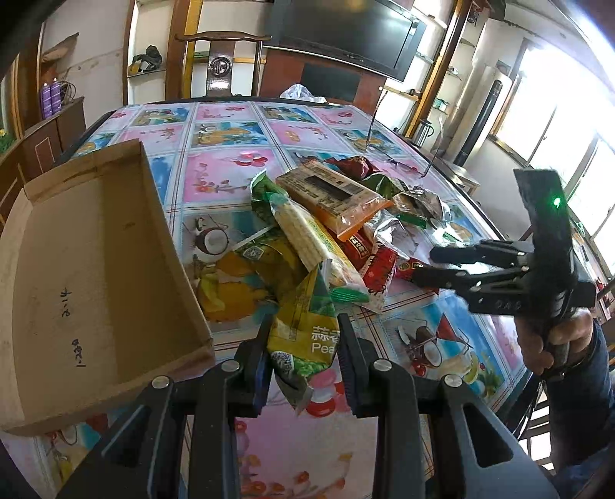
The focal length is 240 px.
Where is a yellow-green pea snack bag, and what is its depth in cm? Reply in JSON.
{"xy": [304, 338], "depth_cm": 9.4}
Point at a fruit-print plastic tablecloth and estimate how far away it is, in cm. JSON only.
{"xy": [227, 177], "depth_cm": 26.4}
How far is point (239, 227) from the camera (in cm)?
21.6
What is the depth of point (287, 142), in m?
0.365
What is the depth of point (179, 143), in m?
0.305
